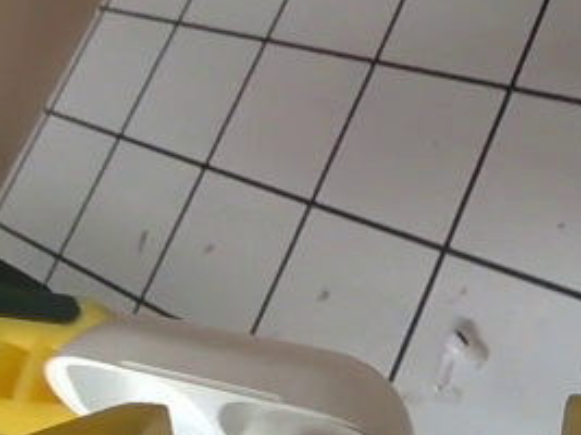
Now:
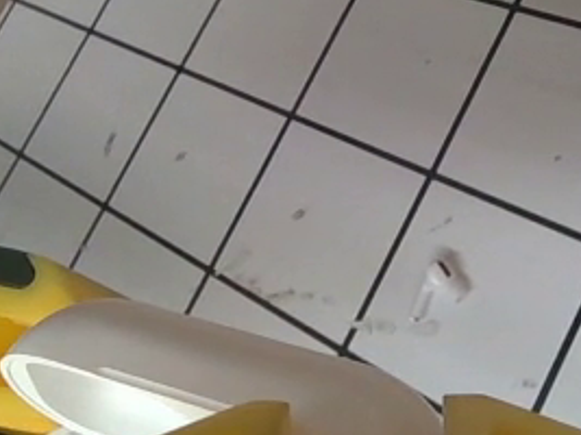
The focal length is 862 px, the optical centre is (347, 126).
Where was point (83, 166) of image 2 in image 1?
[119, 264]
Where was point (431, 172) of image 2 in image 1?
[445, 248]
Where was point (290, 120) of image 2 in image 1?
[310, 208]
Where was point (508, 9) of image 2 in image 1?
[505, 90]
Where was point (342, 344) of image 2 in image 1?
hidden
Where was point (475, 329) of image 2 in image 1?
[496, 394]
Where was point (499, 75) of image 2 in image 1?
[501, 151]
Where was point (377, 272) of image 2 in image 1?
[400, 346]
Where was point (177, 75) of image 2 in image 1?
[202, 172]
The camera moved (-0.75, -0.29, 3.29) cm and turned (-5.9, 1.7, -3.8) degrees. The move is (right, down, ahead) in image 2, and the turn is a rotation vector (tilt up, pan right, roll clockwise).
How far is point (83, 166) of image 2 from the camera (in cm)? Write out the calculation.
In image 1: (119, 264)
Lens distortion: small
With the camera's turn undone = (119, 264) rotated by (5.9, -1.7, 3.8) degrees = (88, 159)
Shift in y = 159 - 166 = -7 px, too small to triangulate
Depth ≈ 57.0 cm
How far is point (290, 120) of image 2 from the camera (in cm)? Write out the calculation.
In image 1: (310, 208)
Lens distortion: small
With the camera's turn undone = (310, 208) rotated by (5.9, -1.7, 3.8) degrees = (282, 116)
Shift in x = 282 - 290 = -8 px, too small to triangulate
Depth ≈ 50.2 cm
